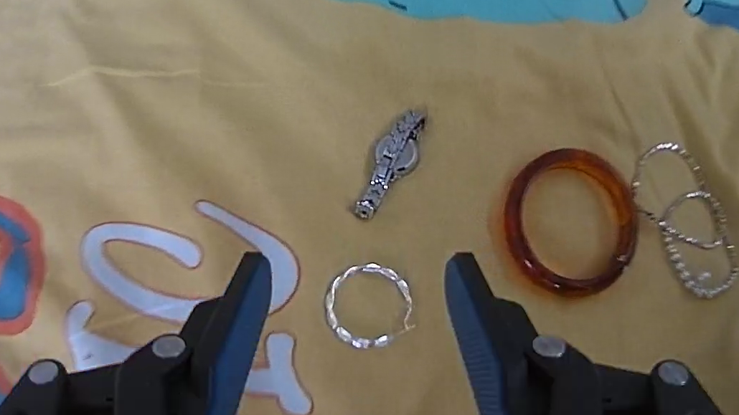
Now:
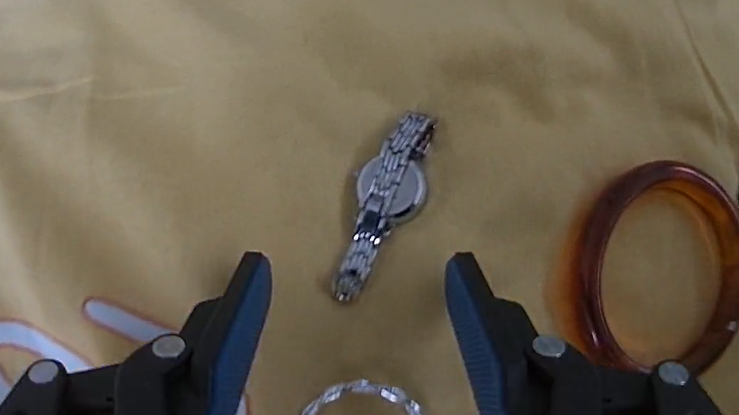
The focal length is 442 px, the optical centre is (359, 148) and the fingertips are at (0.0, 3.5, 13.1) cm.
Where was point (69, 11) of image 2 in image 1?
[176, 21]
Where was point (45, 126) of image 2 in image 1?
[165, 97]
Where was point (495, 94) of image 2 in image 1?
[465, 103]
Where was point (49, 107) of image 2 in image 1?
[167, 85]
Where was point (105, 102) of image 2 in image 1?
[212, 87]
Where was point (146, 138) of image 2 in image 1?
[242, 111]
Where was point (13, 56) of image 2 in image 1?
[127, 46]
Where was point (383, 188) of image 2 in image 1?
[391, 152]
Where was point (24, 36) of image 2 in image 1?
[135, 33]
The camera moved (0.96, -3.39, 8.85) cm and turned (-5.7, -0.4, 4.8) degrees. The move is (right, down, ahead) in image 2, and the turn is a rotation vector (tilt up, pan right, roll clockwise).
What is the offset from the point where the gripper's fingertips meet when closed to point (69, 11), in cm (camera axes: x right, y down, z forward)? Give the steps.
In image 1: (176, 21)
Lens distortion: too large to triangulate
Depth ≈ 16.8 cm
Right of the camera ≈ -13.6 cm
Down from the camera ≈ -6.5 cm
From the fingertips = (right, down, depth) − fingertips = (-13.6, -6.5, 16.8) − (0.0, 3.5, 13.1) = (-13.6, -10.0, 3.7) cm
Is that point where the fingertips would close? no
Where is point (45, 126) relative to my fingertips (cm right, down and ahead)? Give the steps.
In image 1: (165, 97)
Lens distortion: too large to triangulate
Depth ≈ 14.0 cm
Right of the camera ≈ -12.2 cm
Down from the camera ≈ -0.8 cm
From the fingertips = (right, down, depth) − fingertips = (-12.2, -0.8, 14.0) − (0.0, 3.5, 13.1) = (-12.2, -4.3, 0.9) cm
Is that point where the fingertips would close? no
